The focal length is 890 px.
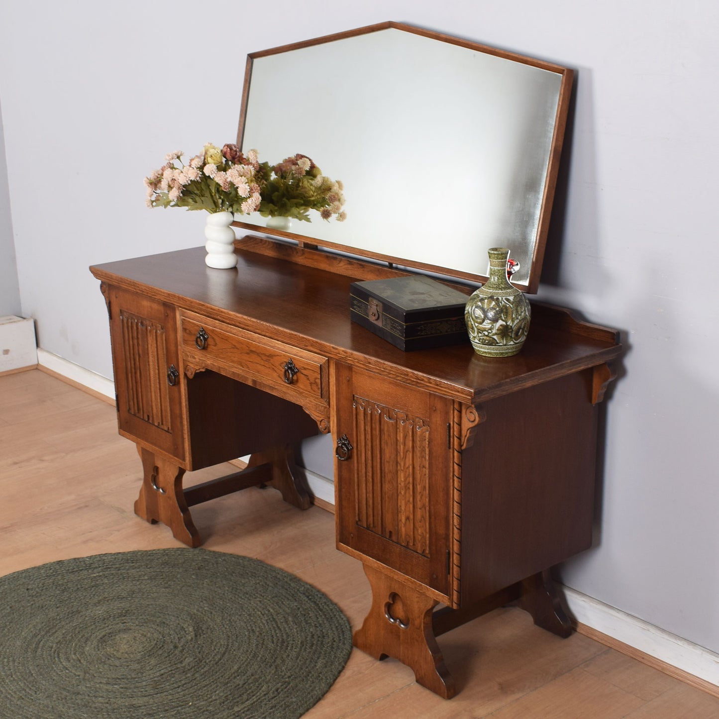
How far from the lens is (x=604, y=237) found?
225 centimetres

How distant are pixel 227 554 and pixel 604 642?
1.23m

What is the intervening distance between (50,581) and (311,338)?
4.20 feet

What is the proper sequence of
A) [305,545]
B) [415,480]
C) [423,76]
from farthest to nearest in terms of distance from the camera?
[305,545], [423,76], [415,480]

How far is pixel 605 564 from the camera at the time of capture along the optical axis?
8.06ft

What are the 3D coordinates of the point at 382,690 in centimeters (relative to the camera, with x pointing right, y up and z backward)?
(6, -86, -231)

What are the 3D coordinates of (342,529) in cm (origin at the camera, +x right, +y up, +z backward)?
(-5, -45, -237)

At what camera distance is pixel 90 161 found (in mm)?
4094

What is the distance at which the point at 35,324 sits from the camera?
192 inches

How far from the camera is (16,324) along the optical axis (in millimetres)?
4781

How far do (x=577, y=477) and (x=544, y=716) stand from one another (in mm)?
596

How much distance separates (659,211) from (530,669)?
1233 mm

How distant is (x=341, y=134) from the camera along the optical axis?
279 centimetres

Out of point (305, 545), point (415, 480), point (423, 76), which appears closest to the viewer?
point (415, 480)

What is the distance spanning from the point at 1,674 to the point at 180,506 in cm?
82

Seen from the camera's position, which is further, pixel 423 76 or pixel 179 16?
pixel 179 16

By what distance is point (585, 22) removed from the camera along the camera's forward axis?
2.16m

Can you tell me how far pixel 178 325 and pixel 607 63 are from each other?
4.67 ft

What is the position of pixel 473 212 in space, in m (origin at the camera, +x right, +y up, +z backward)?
(0.31, 0.40, -2.43)

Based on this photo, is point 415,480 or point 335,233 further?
point 335,233

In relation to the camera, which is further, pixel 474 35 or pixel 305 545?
pixel 305 545

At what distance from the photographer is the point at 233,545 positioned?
9.98 feet

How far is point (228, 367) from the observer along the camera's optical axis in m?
2.57
